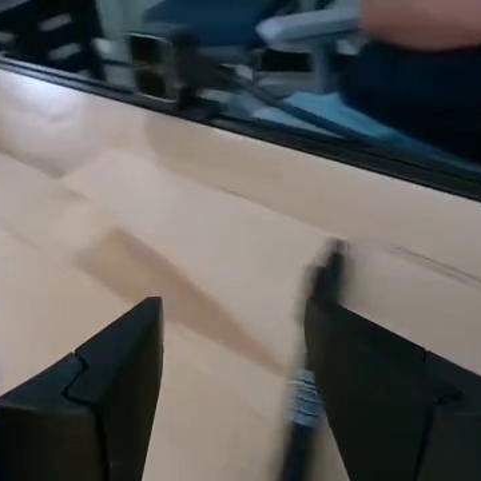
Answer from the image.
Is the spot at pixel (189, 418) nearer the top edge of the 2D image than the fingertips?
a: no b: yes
a
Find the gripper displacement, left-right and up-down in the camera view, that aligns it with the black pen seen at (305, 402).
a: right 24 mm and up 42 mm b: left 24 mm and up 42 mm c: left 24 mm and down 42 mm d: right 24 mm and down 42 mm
d
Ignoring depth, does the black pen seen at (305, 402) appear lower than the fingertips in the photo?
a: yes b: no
a
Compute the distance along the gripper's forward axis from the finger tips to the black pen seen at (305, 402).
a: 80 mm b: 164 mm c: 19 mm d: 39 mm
c
